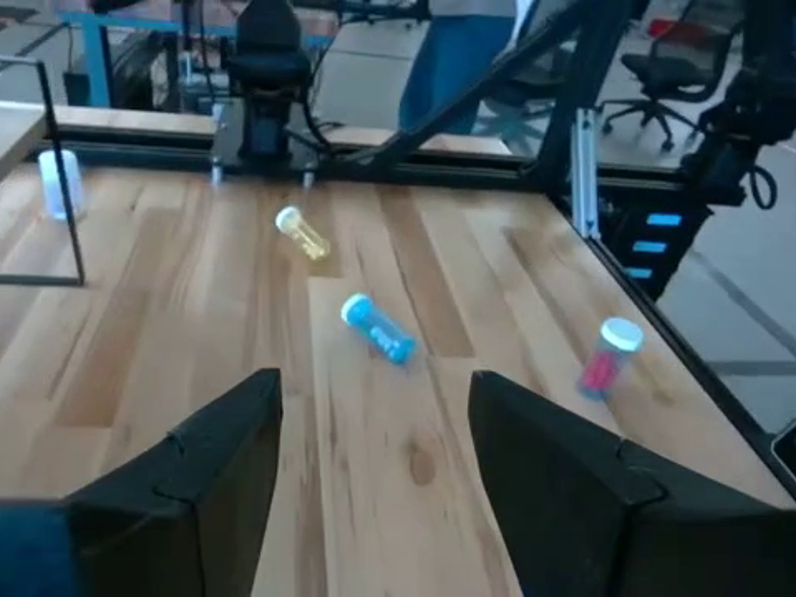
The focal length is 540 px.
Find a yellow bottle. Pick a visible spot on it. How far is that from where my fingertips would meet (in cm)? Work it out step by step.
Where the fingertips would meet: at (386, 397), depth: about 11.0 cm
Yellow bottle: at (291, 223), depth: about 53.4 cm
Forward = object depth - fingertip depth = 53.4 - 11.0 = 42.4 cm
Right of the fingertips: about -5.6 cm
Down from the fingertips: about -9.9 cm
Straight-line distance = sqrt(forward^2 + right^2 + down^2) = sqrt(42.4^2 + (-5.6)^2 + (-9.9)^2) = 43.9 cm
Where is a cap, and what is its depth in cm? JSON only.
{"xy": [622, 332], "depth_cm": 37.9}
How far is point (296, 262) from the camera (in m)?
0.511
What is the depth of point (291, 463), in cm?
33.8
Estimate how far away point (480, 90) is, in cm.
60.5
